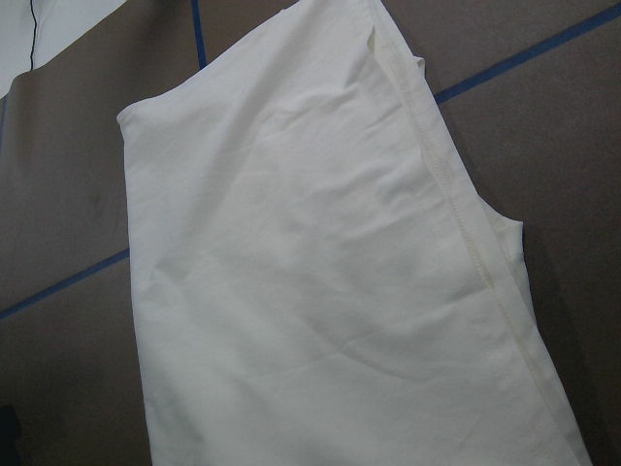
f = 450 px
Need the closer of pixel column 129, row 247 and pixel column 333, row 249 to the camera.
pixel column 333, row 249
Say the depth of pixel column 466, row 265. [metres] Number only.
0.303
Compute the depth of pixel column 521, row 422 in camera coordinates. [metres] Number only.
0.260
